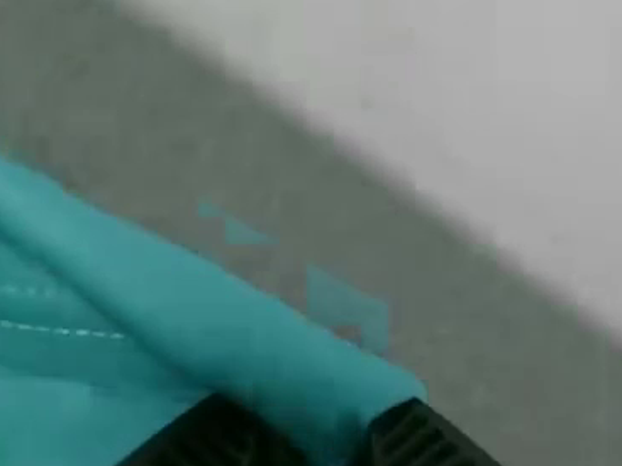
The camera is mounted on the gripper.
- Is distance camera to the surface at (53, 43) smaller than 19 cm? Write 1 for yes and 0 for no.
- 0
- Is distance camera to the surface at (144, 34) smaller than 30 cm? Write 1 for yes and 0 for no.
- 0
- Is distance camera to the surface at (177, 238) smaller than 74 cm? Write 1 for yes and 0 for no.
- 1
